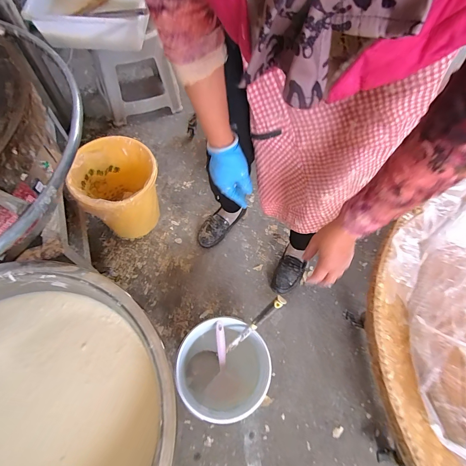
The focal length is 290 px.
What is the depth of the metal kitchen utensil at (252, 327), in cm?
72.7
